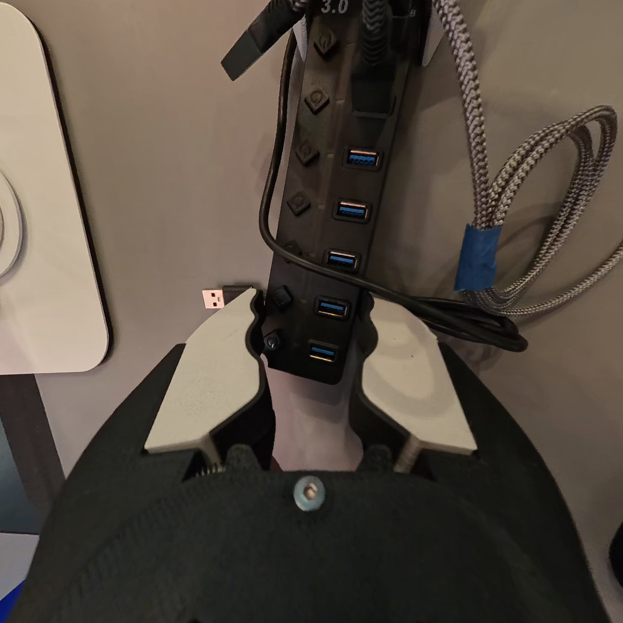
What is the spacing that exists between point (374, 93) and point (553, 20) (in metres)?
0.098

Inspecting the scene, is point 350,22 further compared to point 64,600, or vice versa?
point 350,22

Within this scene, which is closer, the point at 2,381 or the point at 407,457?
the point at 407,457

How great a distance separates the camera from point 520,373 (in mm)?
145

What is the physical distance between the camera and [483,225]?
85 mm

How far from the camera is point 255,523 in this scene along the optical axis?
4.5 cm

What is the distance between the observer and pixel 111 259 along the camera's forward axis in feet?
0.570

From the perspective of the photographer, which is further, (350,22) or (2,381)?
(2,381)

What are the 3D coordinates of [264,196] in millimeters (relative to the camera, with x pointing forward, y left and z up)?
(126, 23, 56)

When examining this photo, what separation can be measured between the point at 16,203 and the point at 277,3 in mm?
201

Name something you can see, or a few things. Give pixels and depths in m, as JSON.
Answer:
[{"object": "long black USB hub", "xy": [323, 236], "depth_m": 0.120}]

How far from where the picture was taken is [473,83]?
69 millimetres

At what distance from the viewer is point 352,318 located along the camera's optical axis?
4.80 inches

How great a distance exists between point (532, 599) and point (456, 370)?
50 mm

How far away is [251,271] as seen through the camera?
16.0 cm

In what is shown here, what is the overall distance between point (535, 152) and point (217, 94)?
0.155 metres

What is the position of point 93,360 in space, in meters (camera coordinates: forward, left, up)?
(0.185, 0.154, -0.035)

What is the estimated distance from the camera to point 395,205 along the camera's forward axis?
14.1 centimetres
